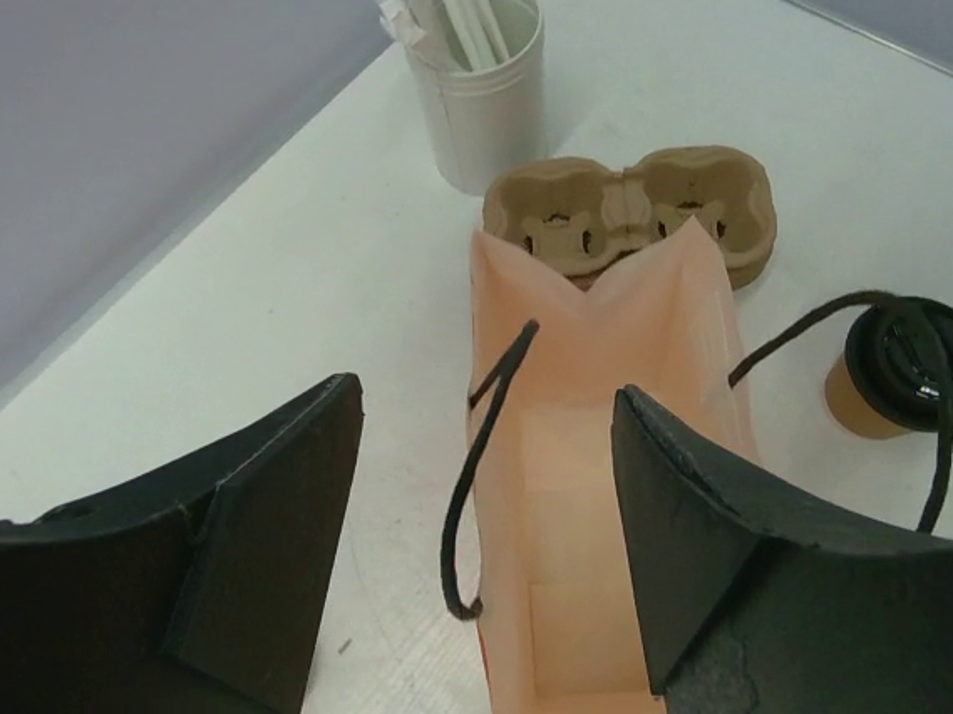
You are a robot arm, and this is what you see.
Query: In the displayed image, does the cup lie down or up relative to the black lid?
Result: up
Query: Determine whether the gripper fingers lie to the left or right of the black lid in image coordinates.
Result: left
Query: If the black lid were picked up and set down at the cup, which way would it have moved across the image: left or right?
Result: left
